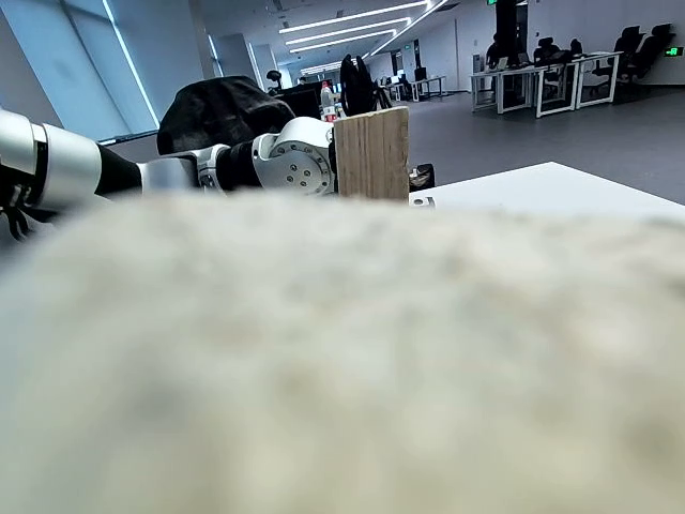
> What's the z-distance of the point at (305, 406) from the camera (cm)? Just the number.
6.2
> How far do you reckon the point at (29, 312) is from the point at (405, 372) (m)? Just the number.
0.100
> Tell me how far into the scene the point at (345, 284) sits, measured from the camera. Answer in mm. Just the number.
100
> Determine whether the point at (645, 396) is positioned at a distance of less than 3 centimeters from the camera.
no
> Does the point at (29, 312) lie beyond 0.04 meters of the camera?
yes
